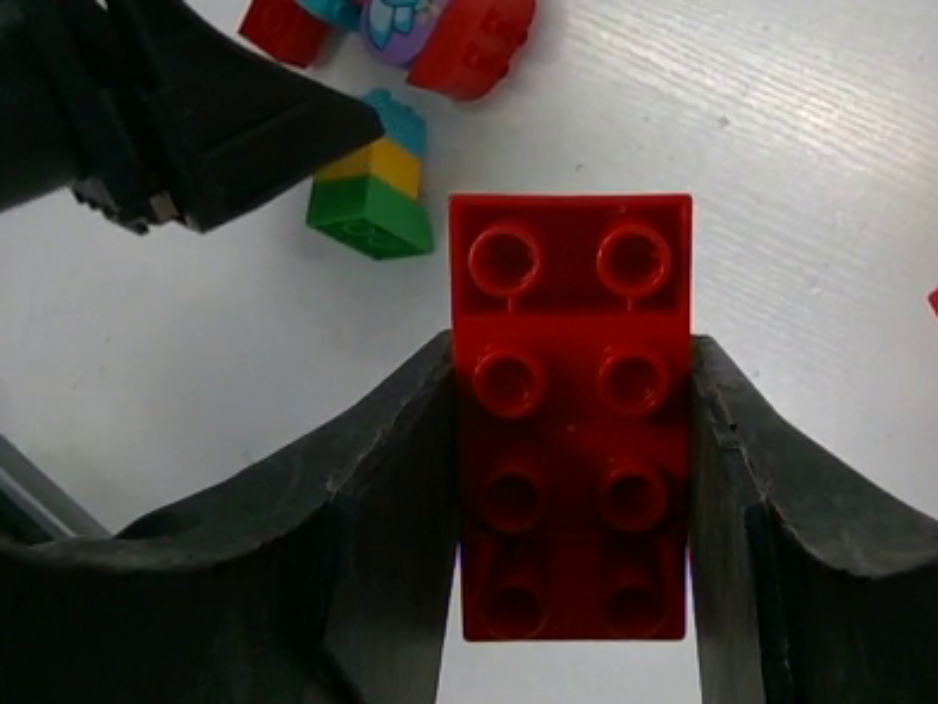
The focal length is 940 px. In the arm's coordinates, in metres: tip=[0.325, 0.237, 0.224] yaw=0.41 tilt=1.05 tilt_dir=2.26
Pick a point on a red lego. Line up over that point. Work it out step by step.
Red lego: pixel (574, 313)
Going straight down, the gripper lands at: (577, 355)
Offset right in the image ~ 0.011 m
Offset up in the image ~ 0.006 m
Image right, in the arm's axes = (cos(yaw), sin(yaw)) = (cos(0.41), sin(0.41)) = (0.917, 0.399)
Image up, in the arm's axes = (-sin(yaw), cos(yaw)) = (-0.399, 0.917)
Move = offset right * image right + offset up * image up = 0.011 * (0.917, 0.399) + 0.006 * (-0.399, 0.917) = (0.008, 0.010) m
Goal = tip + move = (0.325, 0.237) + (0.008, 0.010) = (0.333, 0.247) m
Distance to move = sqrt(0.008**2 + 0.010**2) = 0.013 m
Lined up already (within 0.02 m)? 0.013 < 0.02, so yes
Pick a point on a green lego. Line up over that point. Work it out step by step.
Green lego: pixel (361, 208)
Going straight down, the gripper lands at: (577, 355)
Offset right in the image ~ -0.183 m
Offset up in the image ~ 0.056 m
Image right, in the arm's axes = (cos(yaw), sin(yaw)) = (cos(0.41), sin(0.41)) = (0.917, 0.399)
Image up, in the arm's axes = (-sin(yaw), cos(yaw)) = (-0.399, 0.917)
Move = offset right * image right + offset up * image up = -0.183 * (0.917, 0.399) + 0.056 * (-0.399, 0.917) = (-0.190, -0.022) m
Goal = tip + move = (0.325, 0.237) + (-0.190, -0.022) = (0.135, 0.215) m
Distance to move = sqrt((-0.190)**2 + (-0.022)**2) = 0.191 m
Lined up already (within 0.02 m)? 0.191 >= 0.02, so no
